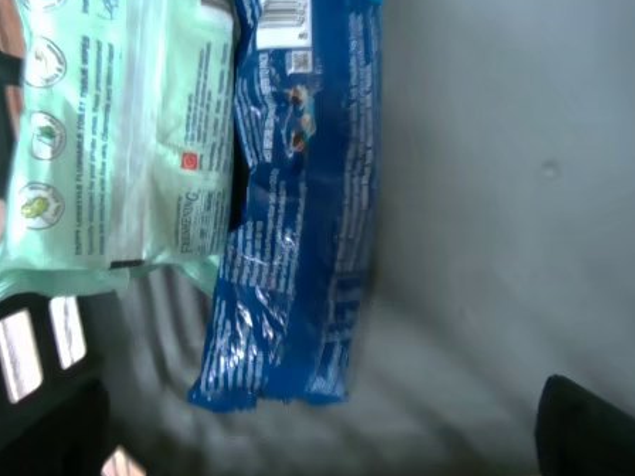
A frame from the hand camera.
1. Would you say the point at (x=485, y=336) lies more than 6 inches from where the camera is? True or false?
true
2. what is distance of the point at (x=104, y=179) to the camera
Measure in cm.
13.2 centimeters
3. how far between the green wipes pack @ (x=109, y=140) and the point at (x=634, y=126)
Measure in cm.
18.2 centimeters
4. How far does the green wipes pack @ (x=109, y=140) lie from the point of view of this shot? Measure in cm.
13.1 centimeters
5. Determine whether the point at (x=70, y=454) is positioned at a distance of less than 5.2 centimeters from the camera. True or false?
false
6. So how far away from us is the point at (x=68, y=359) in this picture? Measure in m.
0.161 meters
